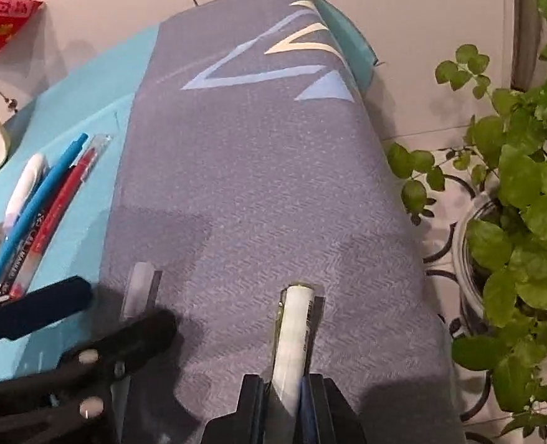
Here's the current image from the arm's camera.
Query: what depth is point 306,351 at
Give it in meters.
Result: ~0.123 m
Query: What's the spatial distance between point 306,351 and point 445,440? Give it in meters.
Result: ~0.056 m
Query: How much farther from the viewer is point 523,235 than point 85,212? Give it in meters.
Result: ~0.094 m
